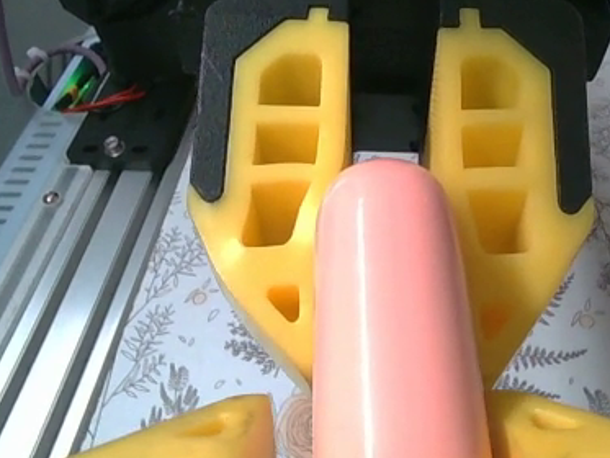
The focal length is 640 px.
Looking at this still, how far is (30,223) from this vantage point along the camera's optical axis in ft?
1.359

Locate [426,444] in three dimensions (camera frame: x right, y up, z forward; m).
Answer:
(0.013, -0.024, 0.071)

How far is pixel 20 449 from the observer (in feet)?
1.072

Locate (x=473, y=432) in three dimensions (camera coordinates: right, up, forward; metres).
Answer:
(0.019, -0.023, 0.074)

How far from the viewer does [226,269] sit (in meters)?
0.104

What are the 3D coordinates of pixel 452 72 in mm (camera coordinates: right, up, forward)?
(25, 27, 107)

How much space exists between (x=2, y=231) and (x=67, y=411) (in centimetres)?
13.9

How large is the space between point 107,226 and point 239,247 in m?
0.321

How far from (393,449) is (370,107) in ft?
0.310

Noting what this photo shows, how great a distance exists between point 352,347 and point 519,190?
4.2cm

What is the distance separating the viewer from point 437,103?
0.352 ft

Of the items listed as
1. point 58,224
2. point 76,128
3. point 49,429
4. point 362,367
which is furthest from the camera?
point 76,128

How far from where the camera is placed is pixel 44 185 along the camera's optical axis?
433mm

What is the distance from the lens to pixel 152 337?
0.350 m

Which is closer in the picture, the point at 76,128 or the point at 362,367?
the point at 362,367

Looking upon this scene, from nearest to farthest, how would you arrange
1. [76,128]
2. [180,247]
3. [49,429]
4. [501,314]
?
1. [501,314]
2. [49,429]
3. [180,247]
4. [76,128]

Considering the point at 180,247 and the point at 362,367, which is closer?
the point at 362,367

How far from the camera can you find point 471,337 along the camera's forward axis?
82 millimetres

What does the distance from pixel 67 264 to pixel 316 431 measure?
34.2cm

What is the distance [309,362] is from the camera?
0.099 metres

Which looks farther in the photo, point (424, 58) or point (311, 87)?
point (424, 58)

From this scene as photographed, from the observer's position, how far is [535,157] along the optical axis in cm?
10.2

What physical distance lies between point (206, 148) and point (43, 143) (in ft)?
1.288
